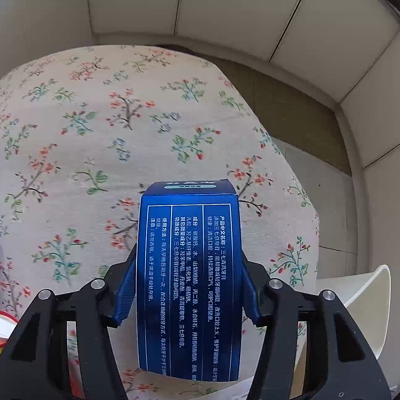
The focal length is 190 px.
Please tell me the depth of pixel [155, 80] as seen from the camera. Tell me briefly.
I'd say 18.5 cm.
The dark blue box seen at [189, 277] is how far from the camera? Tell me briefly.
I'd estimate 9.0 cm.
What's the depth to pixel [66, 256]? Tell me briefly.
11.7 cm from the camera.
How far away does pixel [290, 223] sit from the point where this was shot? Tell me briefly.
The camera is 16.2 cm from pixel [290, 223].
What's the camera's distance to the floral tablecloth seen at [96, 123]? Tell me briefly.
Somewhere near 15.1 cm.
